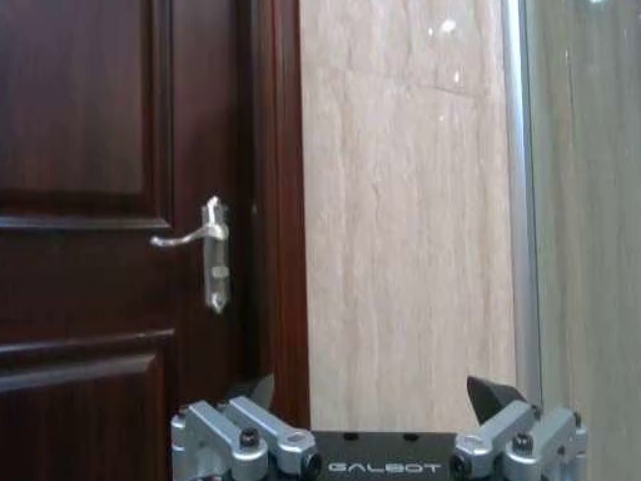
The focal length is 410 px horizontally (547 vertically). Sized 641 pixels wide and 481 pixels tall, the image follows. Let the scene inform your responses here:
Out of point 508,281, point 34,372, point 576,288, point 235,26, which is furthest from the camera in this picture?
point 576,288

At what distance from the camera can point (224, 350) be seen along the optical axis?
0.691 meters

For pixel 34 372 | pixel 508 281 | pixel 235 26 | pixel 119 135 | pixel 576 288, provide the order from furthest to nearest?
pixel 576 288 > pixel 508 281 > pixel 235 26 > pixel 119 135 > pixel 34 372

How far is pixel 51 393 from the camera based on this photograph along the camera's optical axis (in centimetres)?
60.4

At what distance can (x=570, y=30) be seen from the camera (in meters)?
0.985

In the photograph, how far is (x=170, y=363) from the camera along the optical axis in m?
0.664

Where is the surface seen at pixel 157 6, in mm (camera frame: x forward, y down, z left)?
(687, -286, 265)

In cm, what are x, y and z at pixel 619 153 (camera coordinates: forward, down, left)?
(105.7, -18.1, -82.3)

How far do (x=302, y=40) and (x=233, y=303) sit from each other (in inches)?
13.93

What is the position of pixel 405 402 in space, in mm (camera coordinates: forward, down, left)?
(726, 222, -155)

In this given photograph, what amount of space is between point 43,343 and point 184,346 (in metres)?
0.189

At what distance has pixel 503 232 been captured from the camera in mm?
847

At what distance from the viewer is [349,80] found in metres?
0.724

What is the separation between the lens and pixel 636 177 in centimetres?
108.9

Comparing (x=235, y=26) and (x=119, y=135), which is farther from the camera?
(x=235, y=26)

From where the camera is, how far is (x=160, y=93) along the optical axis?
682 millimetres

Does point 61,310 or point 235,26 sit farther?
point 235,26

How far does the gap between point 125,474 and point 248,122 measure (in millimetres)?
456

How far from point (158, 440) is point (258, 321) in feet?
0.684

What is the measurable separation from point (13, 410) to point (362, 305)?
1.703ft

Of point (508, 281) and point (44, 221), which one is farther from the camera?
point (508, 281)

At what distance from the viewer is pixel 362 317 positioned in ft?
2.306

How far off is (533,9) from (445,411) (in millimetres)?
682
